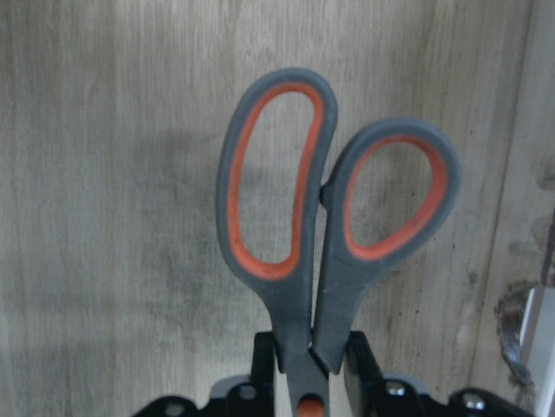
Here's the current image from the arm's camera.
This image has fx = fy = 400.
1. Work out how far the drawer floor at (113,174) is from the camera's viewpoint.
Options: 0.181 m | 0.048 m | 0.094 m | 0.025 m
0.181 m
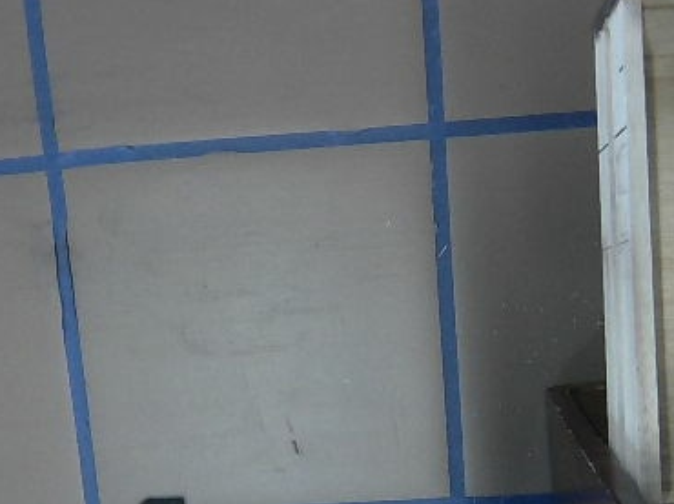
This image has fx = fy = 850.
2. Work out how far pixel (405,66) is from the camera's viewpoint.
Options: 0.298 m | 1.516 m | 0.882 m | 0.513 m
0.513 m
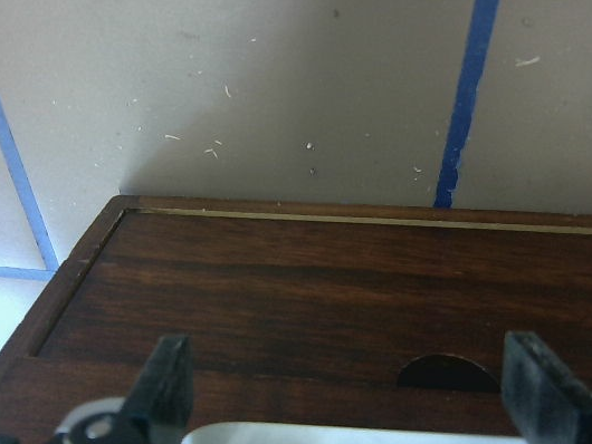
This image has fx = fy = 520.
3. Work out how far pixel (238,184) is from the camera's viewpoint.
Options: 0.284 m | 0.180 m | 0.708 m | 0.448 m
0.284 m
